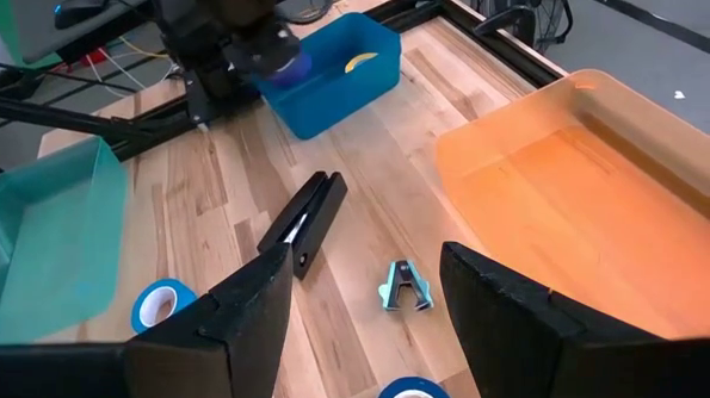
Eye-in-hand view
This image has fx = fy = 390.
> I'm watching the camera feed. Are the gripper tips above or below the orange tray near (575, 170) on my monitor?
below
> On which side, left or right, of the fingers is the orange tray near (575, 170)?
right
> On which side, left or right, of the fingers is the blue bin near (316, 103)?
left
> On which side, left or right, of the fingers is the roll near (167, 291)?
left
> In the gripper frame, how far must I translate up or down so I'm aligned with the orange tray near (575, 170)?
6.2 centimeters down
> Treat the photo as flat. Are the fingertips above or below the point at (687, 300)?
above
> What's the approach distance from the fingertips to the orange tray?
~27.8 centimeters
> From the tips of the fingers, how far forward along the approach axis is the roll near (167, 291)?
~24.5 centimeters
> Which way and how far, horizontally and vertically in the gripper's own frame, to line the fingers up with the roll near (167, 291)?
18.7 centimeters left, 18.5 centimeters down
